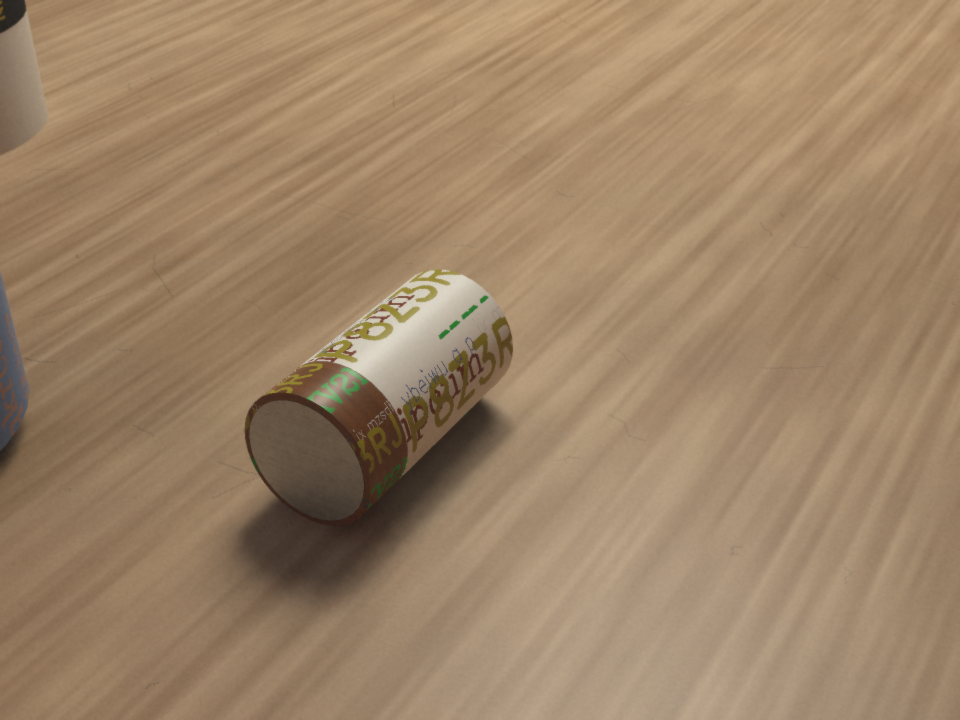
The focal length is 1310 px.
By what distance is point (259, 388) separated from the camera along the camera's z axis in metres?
0.330

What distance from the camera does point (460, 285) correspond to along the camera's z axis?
0.307 metres

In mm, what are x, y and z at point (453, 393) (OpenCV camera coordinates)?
(-6, 7, 292)

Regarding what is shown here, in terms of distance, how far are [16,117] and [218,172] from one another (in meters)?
0.080

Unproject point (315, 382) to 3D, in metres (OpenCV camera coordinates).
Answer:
(-0.034, 0.005, 0.271)

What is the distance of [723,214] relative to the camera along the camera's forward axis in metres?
0.408

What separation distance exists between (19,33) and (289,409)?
10.00 inches

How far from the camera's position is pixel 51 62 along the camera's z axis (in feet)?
1.765

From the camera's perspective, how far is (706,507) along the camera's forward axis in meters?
0.287

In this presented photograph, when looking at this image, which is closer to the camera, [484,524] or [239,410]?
[484,524]

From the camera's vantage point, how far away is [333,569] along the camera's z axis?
0.892 feet

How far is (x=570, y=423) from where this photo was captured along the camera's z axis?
31.5 cm

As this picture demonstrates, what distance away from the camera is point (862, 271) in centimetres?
37.6

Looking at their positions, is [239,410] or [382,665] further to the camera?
[239,410]

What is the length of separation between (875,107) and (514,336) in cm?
20.8

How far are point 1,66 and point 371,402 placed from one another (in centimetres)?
25.1

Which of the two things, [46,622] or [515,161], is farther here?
[515,161]
